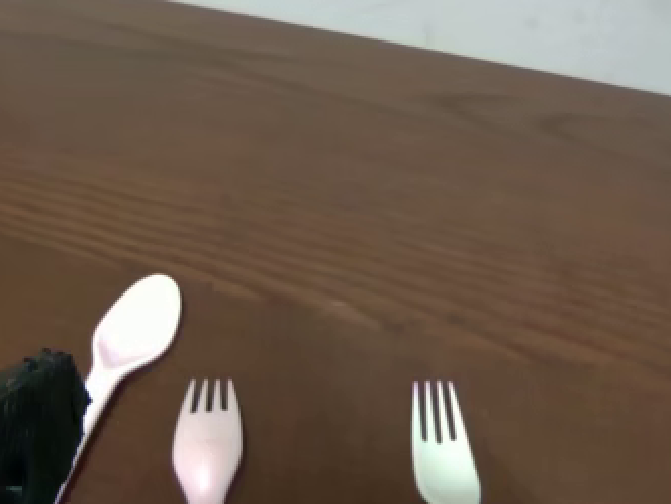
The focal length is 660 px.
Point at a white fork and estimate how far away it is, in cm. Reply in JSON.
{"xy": [443, 450], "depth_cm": 26.6}
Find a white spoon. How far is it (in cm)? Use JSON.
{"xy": [142, 318], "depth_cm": 30.1}
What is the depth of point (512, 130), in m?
0.506
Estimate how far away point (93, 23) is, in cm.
57.1
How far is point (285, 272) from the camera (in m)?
0.347
